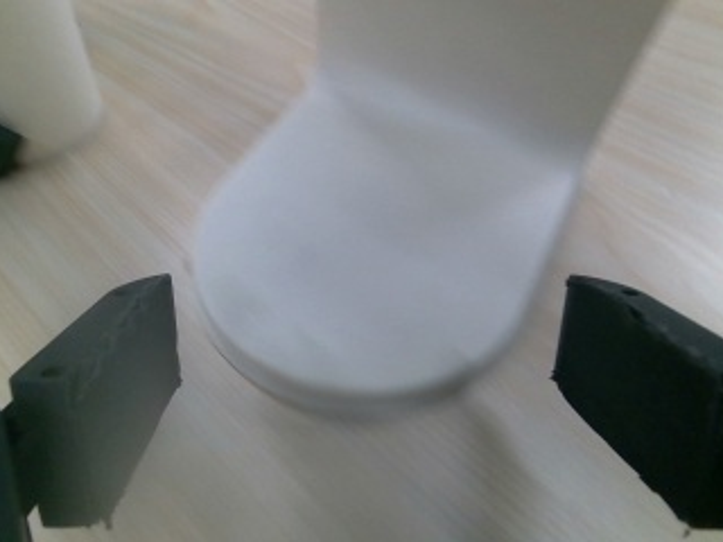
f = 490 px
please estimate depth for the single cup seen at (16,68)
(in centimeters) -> 15.2 centimetres
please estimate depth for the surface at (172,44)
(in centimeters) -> 23.8 centimetres
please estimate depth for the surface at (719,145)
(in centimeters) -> 19.7 centimetres
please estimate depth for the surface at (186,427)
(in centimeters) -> 12.4 centimetres
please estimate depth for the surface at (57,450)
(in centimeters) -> 6.1 centimetres
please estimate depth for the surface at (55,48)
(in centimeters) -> 16.0 centimetres
